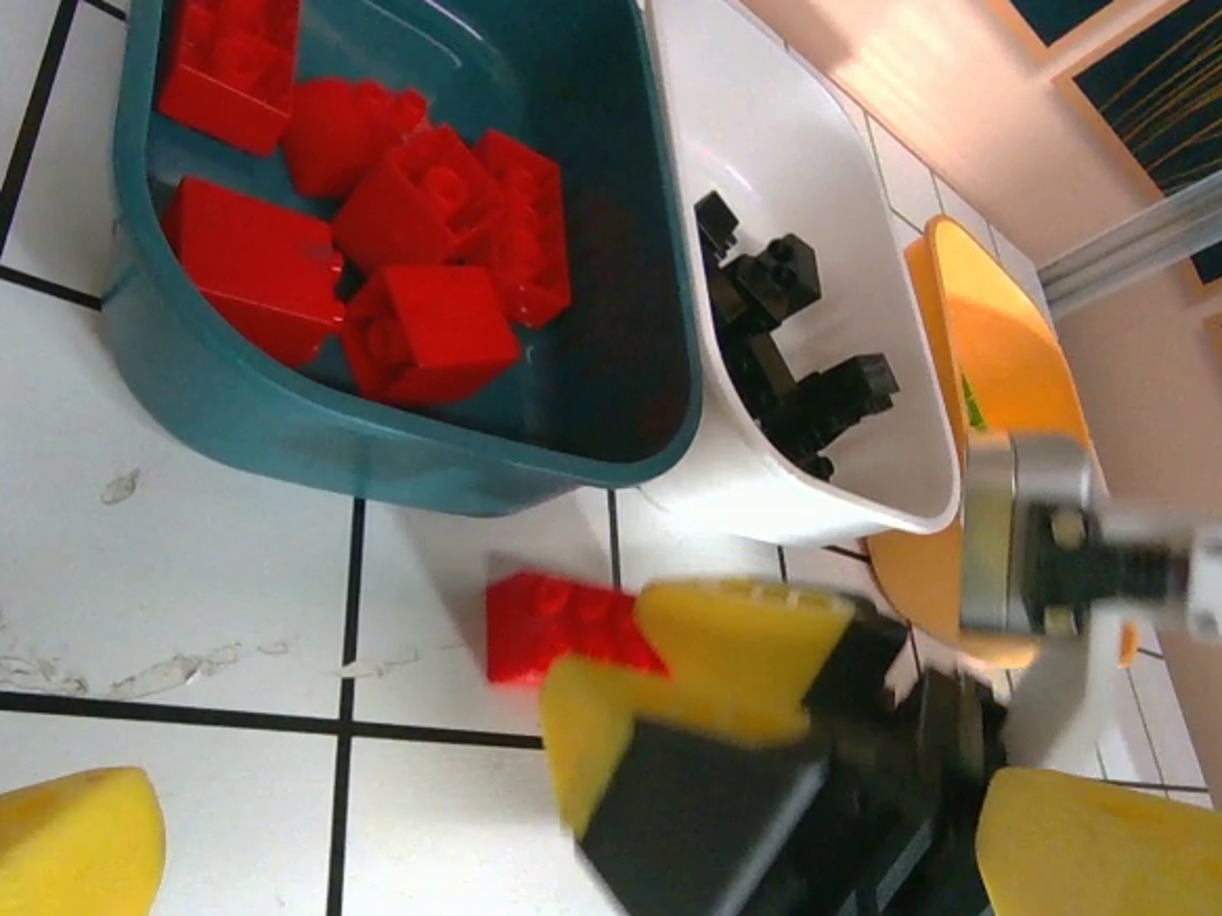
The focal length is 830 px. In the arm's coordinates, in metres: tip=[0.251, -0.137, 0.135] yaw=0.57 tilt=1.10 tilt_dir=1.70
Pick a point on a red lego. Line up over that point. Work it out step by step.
Red lego: at (235, 45)
Going straight down, the gripper lands at: (194, 865)
Offset right in the picture ≈ -0.042 m, after correcting for the viewing angle (in raw pixels, the point is right of the landing spot)
Offset up in the picture ≈ 0.211 m
Picture right, in the arm's axes = (cos(yaw), sin(yaw)) = (cos(0.57), sin(0.57)) = (0.842, 0.540)
Picture up, in the arm's axes = (-sin(yaw), cos(yaw)) = (-0.540, 0.842)
Move = offset right × picture right + offset up × picture up = -0.042 × (0.842, 0.540) + 0.211 × (-0.540, 0.842) = (-0.149, 0.155) m
Goal = tip + move = (0.251, -0.137) + (-0.149, 0.155) = (0.102, 0.018) m
Distance to move = √((-0.149)² + 0.155²) = 0.215 m
Lined up before moving (within 0.02 m)? 0.215 ≥ 0.02, so no
